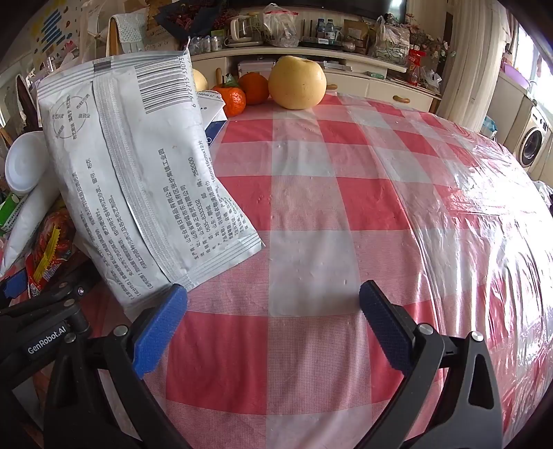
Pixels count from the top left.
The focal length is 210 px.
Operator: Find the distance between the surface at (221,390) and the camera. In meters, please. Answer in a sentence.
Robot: Looking through the camera, the surface at (221,390) is about 0.081 meters away.
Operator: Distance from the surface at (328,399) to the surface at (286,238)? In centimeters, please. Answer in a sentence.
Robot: A string stretched from the surface at (286,238) to the surface at (328,399) would measure 10.1 centimeters.
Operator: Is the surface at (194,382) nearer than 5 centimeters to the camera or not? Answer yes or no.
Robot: No
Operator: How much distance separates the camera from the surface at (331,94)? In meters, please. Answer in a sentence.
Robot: The range from the camera to the surface at (331,94) is 0.298 meters.
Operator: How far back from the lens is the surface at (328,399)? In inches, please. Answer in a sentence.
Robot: The z-distance from the camera to the surface at (328,399) is 3.0 inches.
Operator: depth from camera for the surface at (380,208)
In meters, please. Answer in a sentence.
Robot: The depth of the surface at (380,208) is 0.151 meters.
